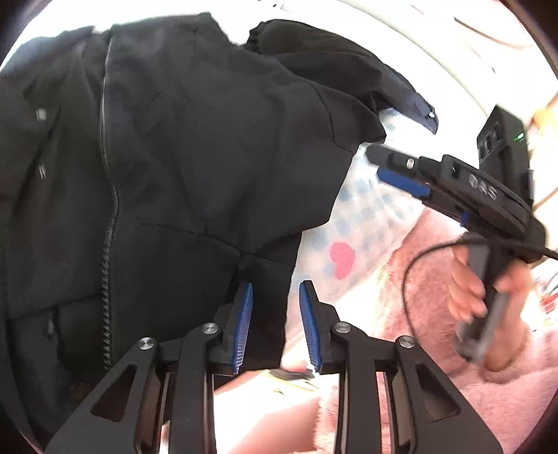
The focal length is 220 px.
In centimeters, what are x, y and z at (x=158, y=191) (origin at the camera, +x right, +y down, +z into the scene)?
(-7.5, -2.6, 12.0)

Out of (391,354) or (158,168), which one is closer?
(391,354)

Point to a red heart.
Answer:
(342, 260)

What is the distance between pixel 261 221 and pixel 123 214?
9.2 centimetres

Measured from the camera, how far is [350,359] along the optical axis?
0.060 m

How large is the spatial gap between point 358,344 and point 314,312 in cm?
2.9

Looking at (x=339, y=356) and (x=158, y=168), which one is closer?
(x=339, y=356)

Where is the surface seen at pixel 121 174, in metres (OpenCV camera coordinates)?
(-0.099, -0.037, 0.107)

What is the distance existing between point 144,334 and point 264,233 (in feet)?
0.348

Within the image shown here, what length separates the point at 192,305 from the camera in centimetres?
12.2

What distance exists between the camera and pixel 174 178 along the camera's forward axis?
0.419ft

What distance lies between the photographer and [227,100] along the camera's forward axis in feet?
0.482

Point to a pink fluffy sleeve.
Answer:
(412, 314)

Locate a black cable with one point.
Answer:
[408,269]

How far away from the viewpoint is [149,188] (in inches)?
4.57

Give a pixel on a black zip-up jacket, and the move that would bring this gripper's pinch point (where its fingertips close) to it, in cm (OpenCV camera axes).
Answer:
[181,168], offset (-6.4, -7.8, 0.0)

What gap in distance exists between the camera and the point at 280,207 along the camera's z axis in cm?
15.0

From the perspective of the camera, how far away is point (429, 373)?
48 mm

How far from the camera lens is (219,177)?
138 mm

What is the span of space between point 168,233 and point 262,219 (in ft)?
0.206
